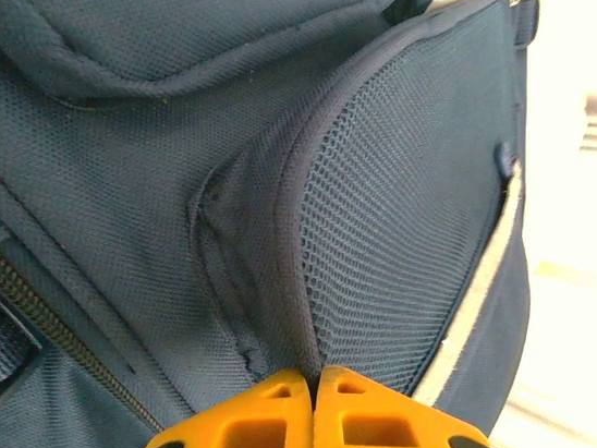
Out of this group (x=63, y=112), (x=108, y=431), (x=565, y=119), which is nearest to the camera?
(x=63, y=112)

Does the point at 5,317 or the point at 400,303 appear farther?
the point at 400,303

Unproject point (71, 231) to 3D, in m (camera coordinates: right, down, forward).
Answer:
(-0.047, 0.002, 0.089)

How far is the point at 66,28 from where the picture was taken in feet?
0.257

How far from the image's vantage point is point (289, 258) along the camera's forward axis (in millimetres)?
89

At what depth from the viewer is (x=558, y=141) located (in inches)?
22.43

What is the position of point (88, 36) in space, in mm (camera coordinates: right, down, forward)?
(-40, -35, 81)

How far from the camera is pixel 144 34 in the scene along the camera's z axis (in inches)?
3.45

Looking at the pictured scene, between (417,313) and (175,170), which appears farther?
(417,313)

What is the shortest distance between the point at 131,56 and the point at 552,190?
25.48 inches

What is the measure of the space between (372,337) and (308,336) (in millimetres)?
35

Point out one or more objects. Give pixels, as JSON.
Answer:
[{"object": "mesh pocket", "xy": [400, 225]}]

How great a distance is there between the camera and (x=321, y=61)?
0.130 metres

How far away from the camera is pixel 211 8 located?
9.6cm

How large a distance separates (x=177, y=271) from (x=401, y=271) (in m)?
0.067

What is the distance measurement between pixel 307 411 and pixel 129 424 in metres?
0.065

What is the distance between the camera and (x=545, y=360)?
2.125 ft

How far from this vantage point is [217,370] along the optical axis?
11.9 cm
